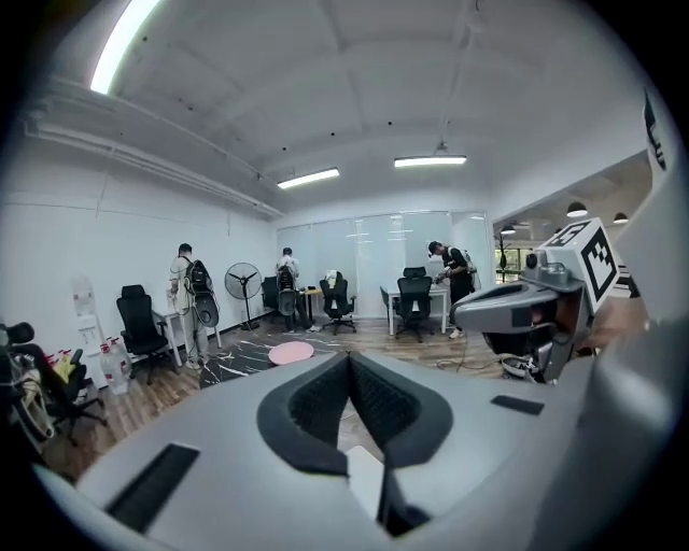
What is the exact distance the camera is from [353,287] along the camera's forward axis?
11.777ft

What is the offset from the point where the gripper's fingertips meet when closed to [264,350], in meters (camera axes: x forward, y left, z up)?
(0.764, 0.501, -0.411)

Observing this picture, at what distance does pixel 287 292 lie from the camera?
8.735 feet

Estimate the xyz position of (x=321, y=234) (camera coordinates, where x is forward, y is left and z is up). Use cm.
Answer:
(372.1, 56.7, 94.2)

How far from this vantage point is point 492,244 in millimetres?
2764

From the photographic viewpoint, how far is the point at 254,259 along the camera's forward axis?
3470mm

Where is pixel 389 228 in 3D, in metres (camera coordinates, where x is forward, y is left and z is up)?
(3.381, -0.944, 0.986)

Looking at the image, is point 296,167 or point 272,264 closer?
point 296,167

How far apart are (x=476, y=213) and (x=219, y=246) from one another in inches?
211.21

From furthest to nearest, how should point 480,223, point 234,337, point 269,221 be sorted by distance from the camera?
point 269,221, point 480,223, point 234,337

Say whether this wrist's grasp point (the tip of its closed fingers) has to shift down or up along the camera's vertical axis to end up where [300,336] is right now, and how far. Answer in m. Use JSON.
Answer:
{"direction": "down", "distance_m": 0.390}

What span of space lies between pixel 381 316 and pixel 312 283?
5.786ft

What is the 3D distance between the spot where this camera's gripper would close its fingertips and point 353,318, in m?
3.58

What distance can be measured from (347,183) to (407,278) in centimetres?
268.3

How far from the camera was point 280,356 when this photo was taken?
0.77m

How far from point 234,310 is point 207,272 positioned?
1.51 meters

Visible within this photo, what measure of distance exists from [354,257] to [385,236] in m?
0.83

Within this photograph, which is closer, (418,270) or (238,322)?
(418,270)

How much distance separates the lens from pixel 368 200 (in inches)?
135.87

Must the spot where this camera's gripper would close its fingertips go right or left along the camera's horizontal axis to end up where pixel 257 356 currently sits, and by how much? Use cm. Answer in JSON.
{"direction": "left", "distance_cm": 50.3}

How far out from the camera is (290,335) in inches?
43.62

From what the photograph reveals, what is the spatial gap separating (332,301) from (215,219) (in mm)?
2735

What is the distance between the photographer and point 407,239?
3300mm

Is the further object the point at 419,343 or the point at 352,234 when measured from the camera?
the point at 352,234

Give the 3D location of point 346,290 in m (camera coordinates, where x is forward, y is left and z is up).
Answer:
(2.727, -0.010, -0.270)

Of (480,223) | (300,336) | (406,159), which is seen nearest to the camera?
(300,336)

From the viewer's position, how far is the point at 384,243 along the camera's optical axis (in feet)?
11.20
